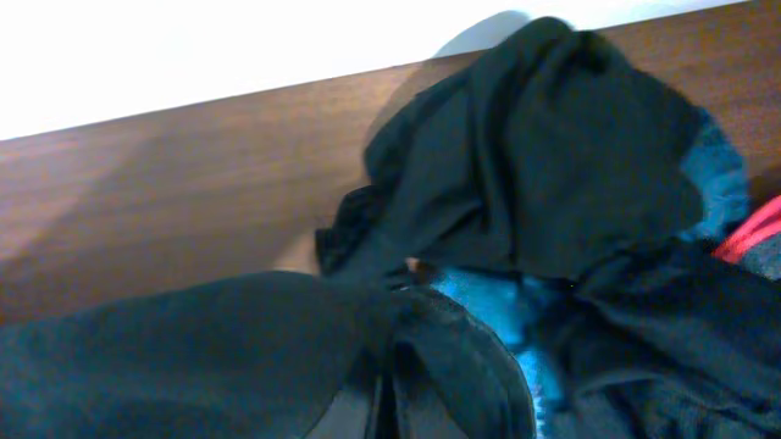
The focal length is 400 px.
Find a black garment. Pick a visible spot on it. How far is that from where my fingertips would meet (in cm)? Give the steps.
Where the fingertips would meet: pixel (386, 363), depth ≈ 9.5 cm
Black garment: pixel (525, 160), depth ≈ 26.3 cm
Forward = object depth - fingertip depth = 26.3 - 9.5 = 16.8 cm
Right of the fingertips ≈ 9.2 cm
Down from the fingertips ≈ -7.4 cm
Total distance = √(forward² + right² + down²) = √(16.8² + 9.2² + (-7.4)²) = 20.5 cm
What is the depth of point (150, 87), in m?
0.405
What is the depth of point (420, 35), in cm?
36.9
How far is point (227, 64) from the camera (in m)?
0.382
